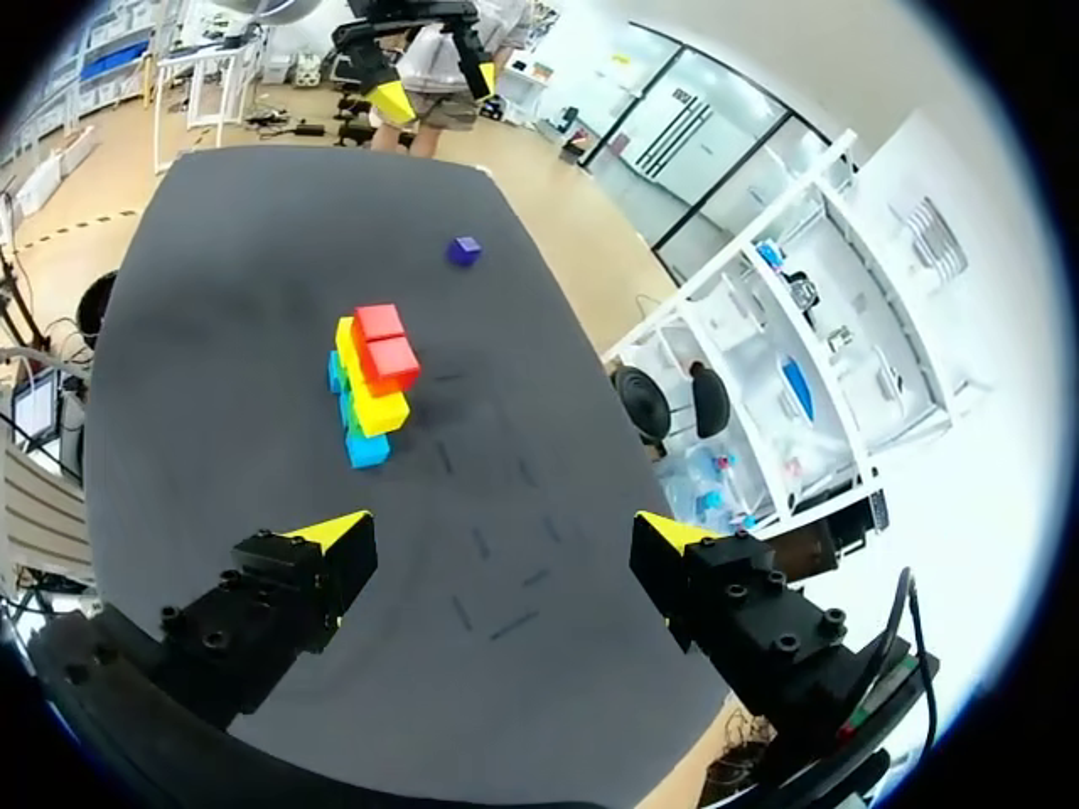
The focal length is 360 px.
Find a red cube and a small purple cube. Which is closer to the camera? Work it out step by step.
Red cube: at (391, 366), depth ~ 22.4 cm
Small purple cube: at (466, 251), depth ~ 47.5 cm
Compare the depths: 22.4 < 47.5
Closer: red cube
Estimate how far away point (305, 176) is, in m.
0.42
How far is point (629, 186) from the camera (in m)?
3.10
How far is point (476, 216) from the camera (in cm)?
57.6
